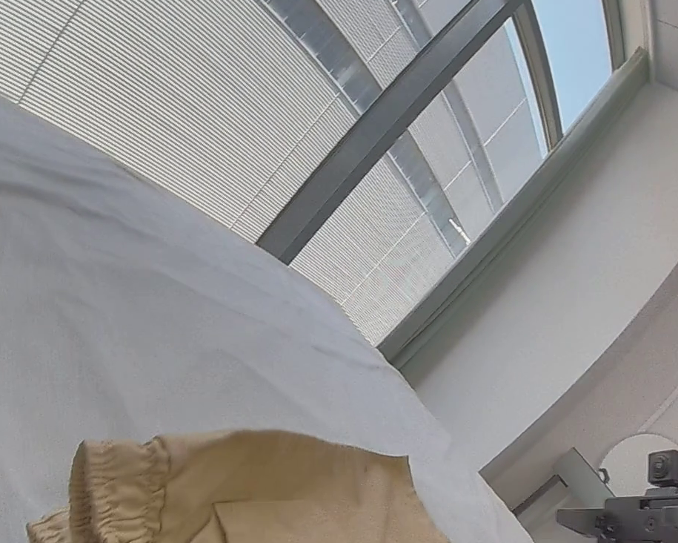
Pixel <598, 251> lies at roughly 1991 millimeters from the camera.
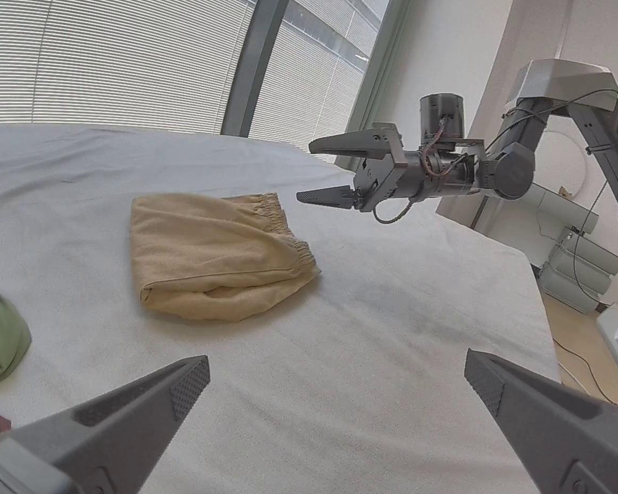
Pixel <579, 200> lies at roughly 1760 millimeters from the camera.
